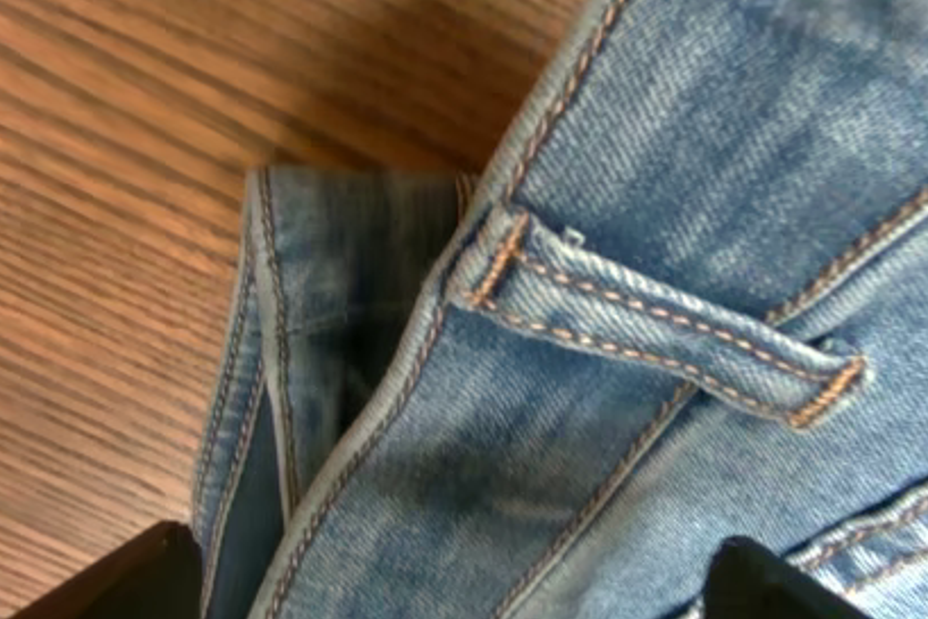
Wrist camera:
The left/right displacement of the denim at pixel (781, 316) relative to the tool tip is 4 centimeters right.
